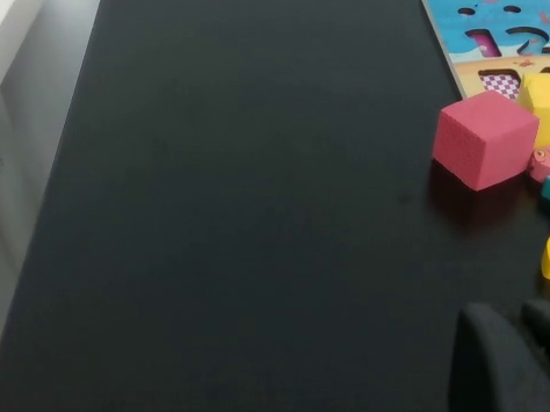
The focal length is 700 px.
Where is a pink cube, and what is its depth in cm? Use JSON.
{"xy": [486, 134], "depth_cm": 38.0}
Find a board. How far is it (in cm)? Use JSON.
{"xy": [501, 29], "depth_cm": 52.8}
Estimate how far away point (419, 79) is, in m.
0.486
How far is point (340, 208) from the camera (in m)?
0.388
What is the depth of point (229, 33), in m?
0.549
